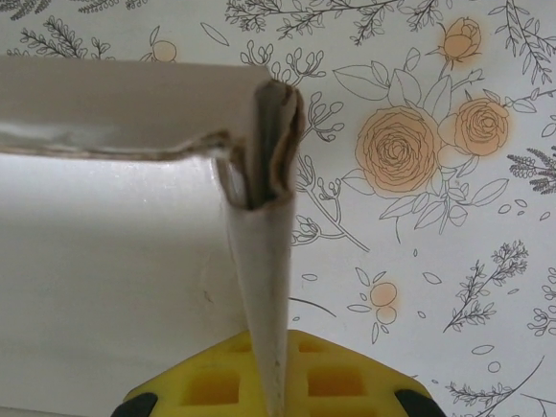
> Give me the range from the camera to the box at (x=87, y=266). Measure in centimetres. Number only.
12.7
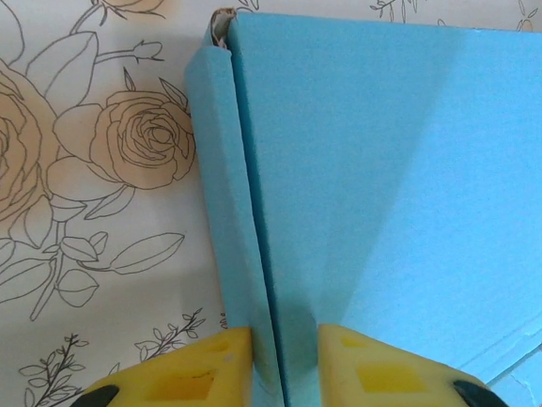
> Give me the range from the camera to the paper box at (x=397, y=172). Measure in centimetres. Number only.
10.8
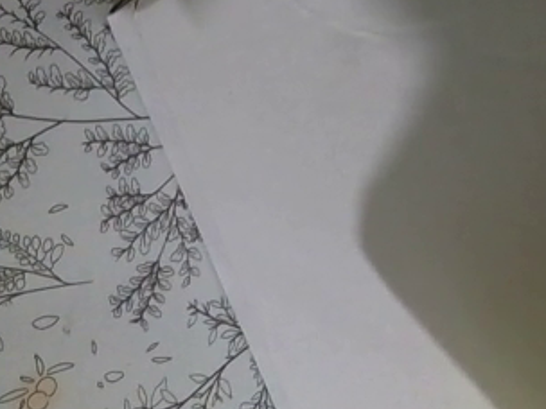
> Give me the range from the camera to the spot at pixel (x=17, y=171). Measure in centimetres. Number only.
15.9
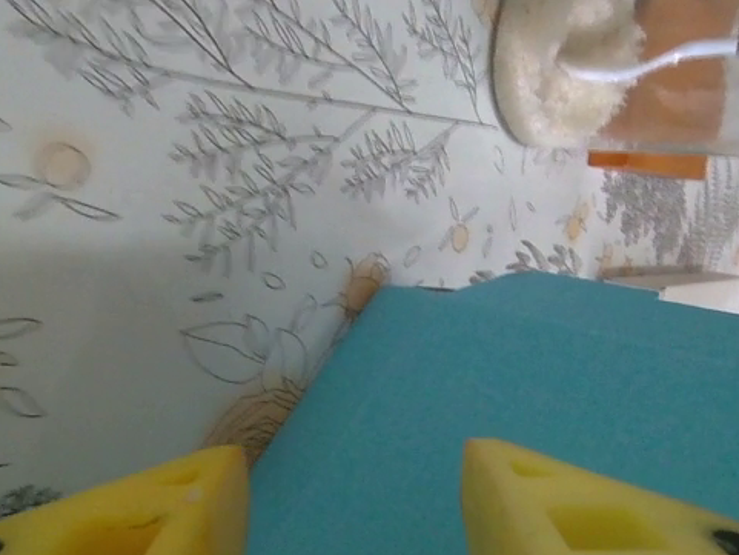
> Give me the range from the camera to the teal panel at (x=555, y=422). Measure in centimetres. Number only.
12.4
